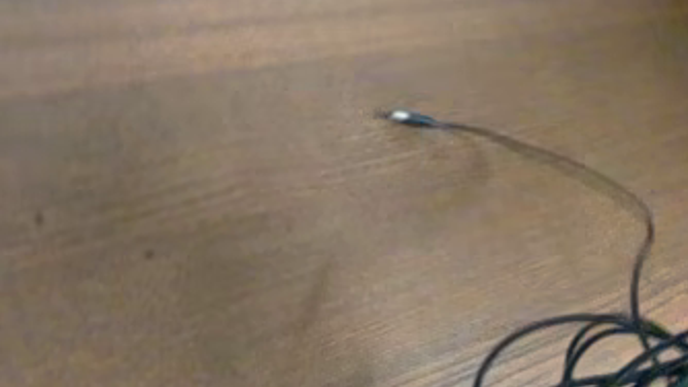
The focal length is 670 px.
<question>what is distance of the spot at 81,369 to the camera
(in inches)</question>
<answer>12.9 inches.</answer>
<question>Identify whichever of the spot at 513,54 and the spot at 97,344 lies farther from the camera.</question>
<answer>The spot at 513,54.</answer>
<question>How far does the camera sit from the spot at 579,344, in inches?</question>
<answer>17.9 inches.</answer>
<question>The spot at 386,334 — depth, in inches?</question>
<answer>15.8 inches.</answer>
